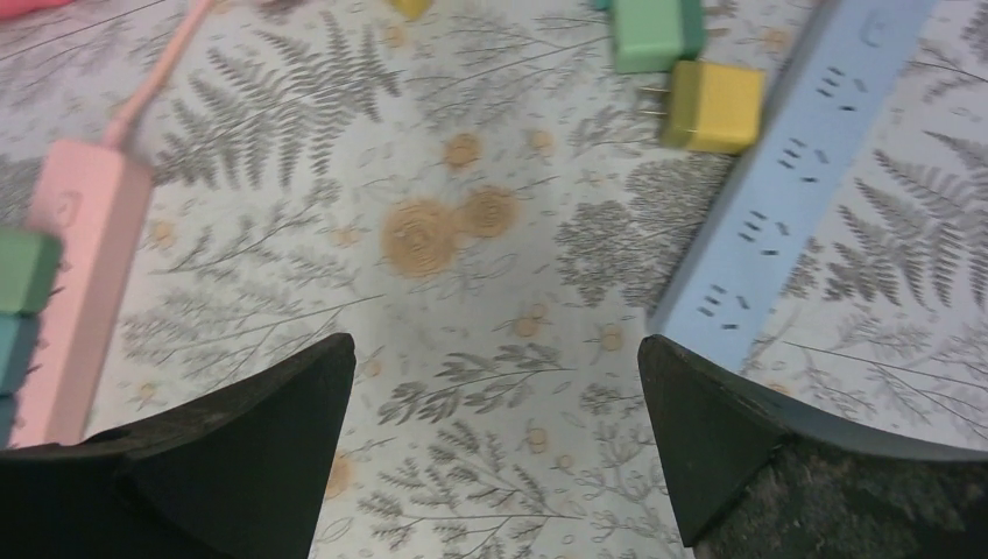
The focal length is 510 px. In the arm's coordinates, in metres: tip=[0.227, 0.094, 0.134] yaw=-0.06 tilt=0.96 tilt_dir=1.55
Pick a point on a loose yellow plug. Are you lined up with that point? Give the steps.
Loose yellow plug: pixel (713, 105)
Going straight down, the gripper lands at: (512, 338)
Offset right in the image ~ 0.104 m
Offset up in the image ~ 0.118 m
Image right, in the arm's axes = (cos(yaw), sin(yaw)) = (cos(-0.06), sin(-0.06)) = (0.998, -0.060)
Image up, in the arm's axes = (-sin(yaw), cos(yaw)) = (0.060, 0.998)
Move = offset right * image right + offset up * image up = 0.104 * (0.998, -0.060) + 0.118 * (0.060, 0.998) = (0.111, 0.112) m
Target = tip + move = (0.227, 0.094) + (0.111, 0.112) = (0.338, 0.206) m
Distance to move = sqrt(0.111**2 + 0.112**2) = 0.158 m
Lined up (within 0.02 m)? 0.158 >= 0.02, so no
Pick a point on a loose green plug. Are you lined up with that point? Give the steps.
Loose green plug: pixel (656, 32)
Going straight down, the gripper lands at: (512, 338)
Offset right in the image ~ 0.077 m
Offset up in the image ~ 0.159 m
Image right, in the arm's axes = (cos(yaw), sin(yaw)) = (cos(-0.06), sin(-0.06)) = (0.998, -0.060)
Image up, in the arm's axes = (-sin(yaw), cos(yaw)) = (0.060, 0.998)
Move = offset right * image right + offset up * image up = 0.077 * (0.998, -0.060) + 0.159 * (0.060, 0.998) = (0.086, 0.154) m
Target = tip + move = (0.227, 0.094) + (0.086, 0.154) = (0.313, 0.248) m
Distance to move = sqrt(0.086**2 + 0.154**2) = 0.176 m
Lined up (within 0.02 m)? 0.176 >= 0.02, so no
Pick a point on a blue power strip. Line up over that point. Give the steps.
Blue power strip: pixel (794, 175)
Going straight down, the gripper lands at: (512, 338)
Offset right in the image ~ 0.142 m
Offset up in the image ~ 0.082 m
Image right, in the arm's axes = (cos(yaw), sin(yaw)) = (cos(-0.06), sin(-0.06)) = (0.998, -0.060)
Image up, in the arm's axes = (-sin(yaw), cos(yaw)) = (0.060, 0.998)
Move = offset right * image right + offset up * image up = 0.142 * (0.998, -0.060) + 0.082 * (0.060, 0.998) = (0.147, 0.073) m
Target = tip + move = (0.227, 0.094) + (0.147, 0.073) = (0.374, 0.167) m
Distance to move = sqrt(0.147**2 + 0.073**2) = 0.164 m
Already lined up (within 0.02 m)? 0.164 >= 0.02, so no
